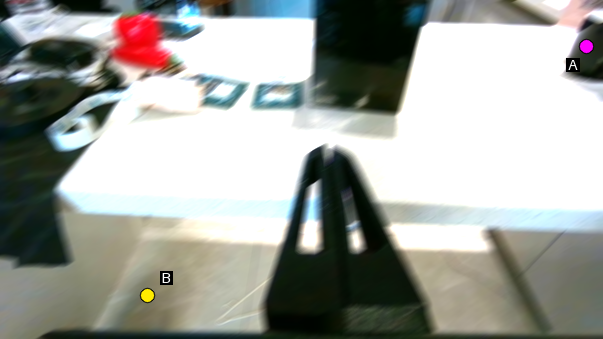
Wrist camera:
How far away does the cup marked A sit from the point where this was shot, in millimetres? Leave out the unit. 498
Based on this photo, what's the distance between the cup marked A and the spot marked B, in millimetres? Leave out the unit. 1369
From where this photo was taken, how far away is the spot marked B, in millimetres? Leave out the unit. 1117
